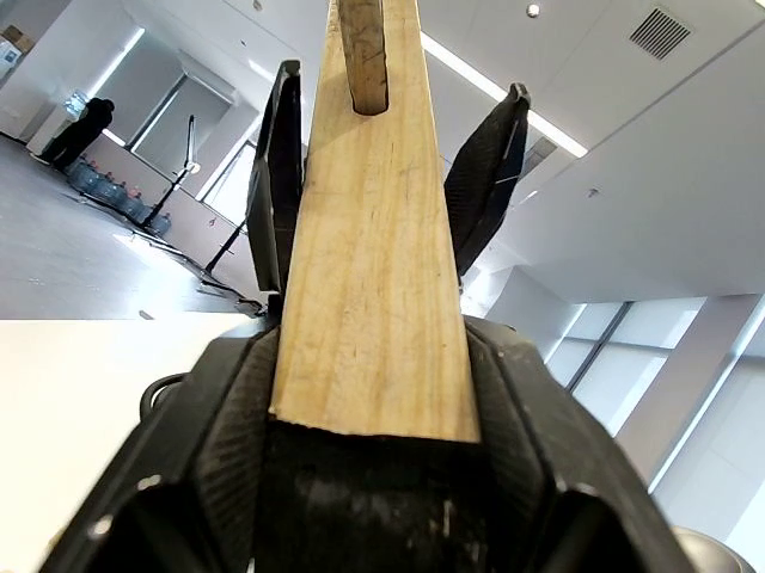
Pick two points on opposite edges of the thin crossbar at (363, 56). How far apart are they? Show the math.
Physical span: about 1.2 cm
Edge pixels: (345, 58), (385, 55)
Apparent span = sqrt((385 - 345)^2 + (58 - 55)^2) = 40 px
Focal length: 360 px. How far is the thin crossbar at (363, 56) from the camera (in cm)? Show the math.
Depth = focal length * physical span / apparent span = 360 * 1.2 / 40 = 10.8 cm
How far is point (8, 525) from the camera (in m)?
0.294
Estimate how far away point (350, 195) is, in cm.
10.2
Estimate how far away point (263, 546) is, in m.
0.069
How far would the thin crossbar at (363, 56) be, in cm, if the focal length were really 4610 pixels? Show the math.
Depth = focal length * physical span / apparent span = 4610 * 1.2 / 40 = 138.3 cm
